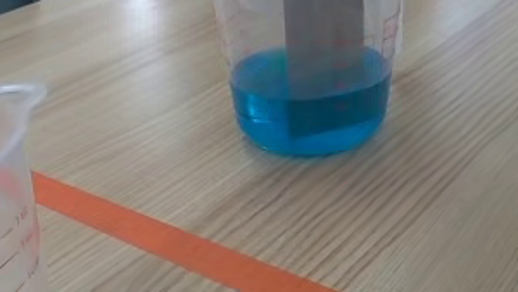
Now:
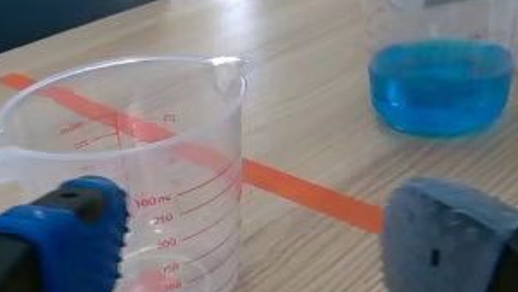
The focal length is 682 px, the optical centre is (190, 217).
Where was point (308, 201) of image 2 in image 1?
[157, 246]
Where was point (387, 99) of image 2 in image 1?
[249, 116]
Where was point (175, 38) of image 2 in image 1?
[34, 49]
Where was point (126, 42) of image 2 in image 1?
out of view
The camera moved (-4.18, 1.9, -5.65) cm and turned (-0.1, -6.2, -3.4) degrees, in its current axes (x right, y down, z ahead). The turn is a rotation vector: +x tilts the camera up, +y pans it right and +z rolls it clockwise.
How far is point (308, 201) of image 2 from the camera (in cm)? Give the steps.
Same point in image 1: (157, 246)
Lens distortion: small
Corrected for the turn = (157, 246) rotated by (0.1, 6.2, 3.4) degrees = (229, 245)
Shift in x = 229 - 308 = -79 px
Pixels from centre = 229 - 190 = 39 px
Depth = (focal length × move right - pixels from centre × move ahead) / shift = (682 × (-4.18) - 39 × (-5.65)) / (-79) = (-2850.76 - (-220.35)) / (-79) = -2630.41 / (-79) = 33.3 cm
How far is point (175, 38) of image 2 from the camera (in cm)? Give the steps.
Same point in image 1: (34, 49)
Lens distortion: small
Corrected for the turn = (34, 49) rotated by (0.1, 6.2, 3.4) degrees = (120, 44)
Shift in x = 120 - 175 = -55 px
Pixels from centre = 120 - 190 = -70 px
Depth = (focal length × move right - pixels from centre × move ahead) / shift = (682 × (-4.18) - (-70) × (-5.65)) / (-55) = (-2850.76 - 395.5) / (-55) = -3246.26 / (-55) = 59.0 cm
